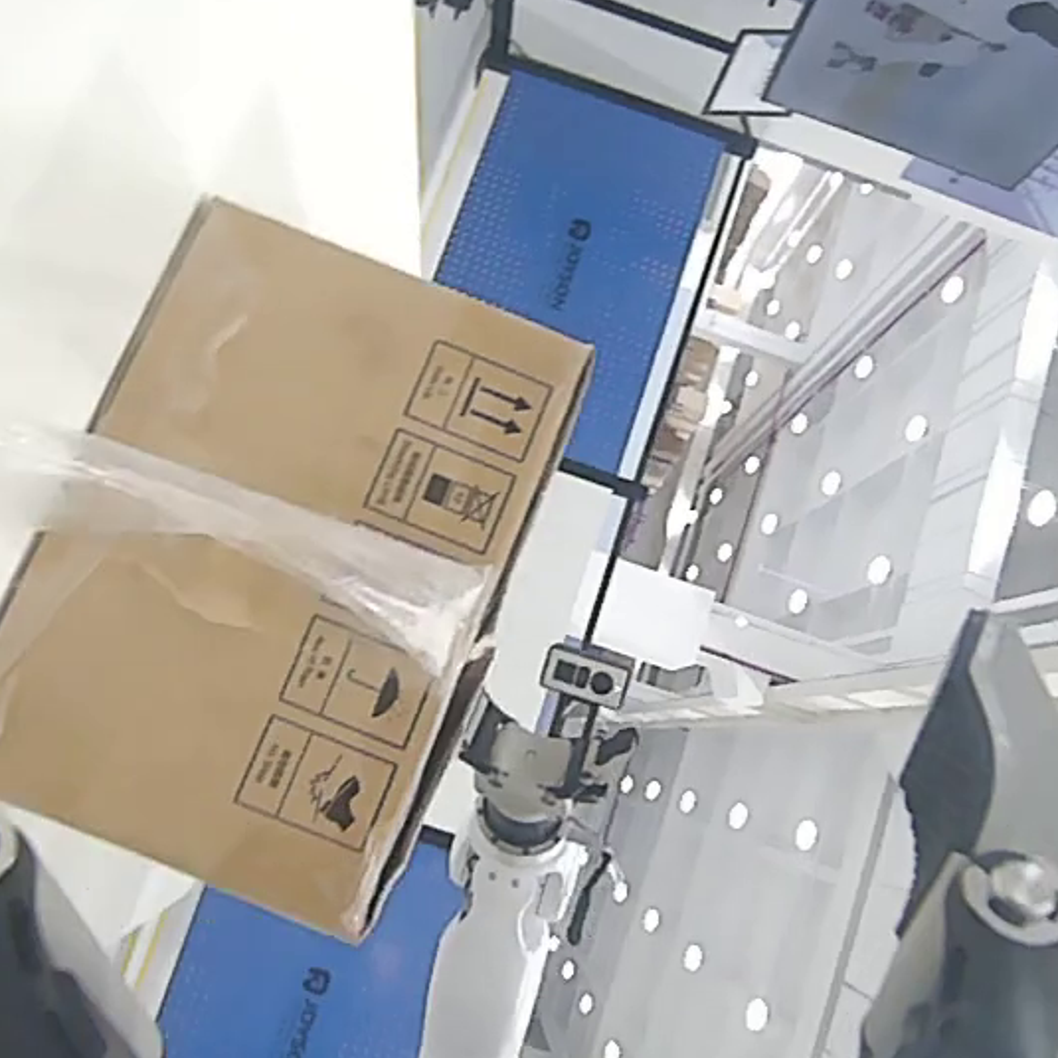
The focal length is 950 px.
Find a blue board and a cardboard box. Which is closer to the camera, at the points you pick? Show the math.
Blue board: at (586, 198), depth ~ 375.6 cm
Cardboard box: at (180, 699), depth ~ 32.9 cm
Comparison: 32.9 < 375.6
Answer: cardboard box
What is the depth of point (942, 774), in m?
0.108
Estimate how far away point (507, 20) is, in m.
3.558
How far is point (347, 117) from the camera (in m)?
0.485
